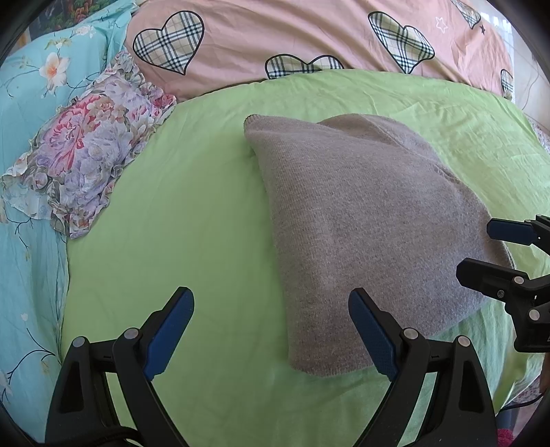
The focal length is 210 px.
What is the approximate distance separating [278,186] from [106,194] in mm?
377

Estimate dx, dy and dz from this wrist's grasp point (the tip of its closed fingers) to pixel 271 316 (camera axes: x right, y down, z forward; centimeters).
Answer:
(0.0, 3.9, 4.3)

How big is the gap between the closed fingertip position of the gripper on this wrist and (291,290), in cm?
2.7

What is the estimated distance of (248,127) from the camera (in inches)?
11.22

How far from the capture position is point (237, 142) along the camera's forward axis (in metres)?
0.326

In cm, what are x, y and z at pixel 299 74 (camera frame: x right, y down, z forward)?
(6.9, -38.9, 41.8)

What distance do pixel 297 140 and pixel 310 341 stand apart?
188 millimetres

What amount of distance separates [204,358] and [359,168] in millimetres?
221

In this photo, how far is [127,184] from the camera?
34.0cm

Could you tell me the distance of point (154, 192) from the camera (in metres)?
0.306

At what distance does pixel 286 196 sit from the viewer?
0.176 metres

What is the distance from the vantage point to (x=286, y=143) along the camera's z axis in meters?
0.205

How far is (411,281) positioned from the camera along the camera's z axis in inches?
5.24

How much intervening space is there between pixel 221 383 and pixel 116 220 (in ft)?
0.987

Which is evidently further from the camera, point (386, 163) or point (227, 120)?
point (227, 120)

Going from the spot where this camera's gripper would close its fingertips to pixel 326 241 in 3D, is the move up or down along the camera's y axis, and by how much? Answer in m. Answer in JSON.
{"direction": "up", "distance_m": 0.028}

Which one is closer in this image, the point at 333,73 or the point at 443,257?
the point at 443,257

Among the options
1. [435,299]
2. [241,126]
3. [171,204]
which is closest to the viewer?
[435,299]

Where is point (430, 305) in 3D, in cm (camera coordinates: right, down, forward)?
(12.1, 5.6, 12.1)

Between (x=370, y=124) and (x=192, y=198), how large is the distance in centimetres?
26.2

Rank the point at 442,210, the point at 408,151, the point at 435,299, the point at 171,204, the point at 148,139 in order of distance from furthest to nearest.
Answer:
1. the point at 148,139
2. the point at 171,204
3. the point at 408,151
4. the point at 442,210
5. the point at 435,299

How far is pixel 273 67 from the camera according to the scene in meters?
0.421

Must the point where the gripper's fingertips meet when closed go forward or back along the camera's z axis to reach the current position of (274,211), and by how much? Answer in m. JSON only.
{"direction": "forward", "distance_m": 0.054}

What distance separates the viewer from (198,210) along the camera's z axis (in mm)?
263

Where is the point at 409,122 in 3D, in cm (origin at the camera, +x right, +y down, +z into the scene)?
(27.2, -21.5, 31.3)

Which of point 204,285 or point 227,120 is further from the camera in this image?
point 227,120

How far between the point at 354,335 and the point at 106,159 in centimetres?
49.7
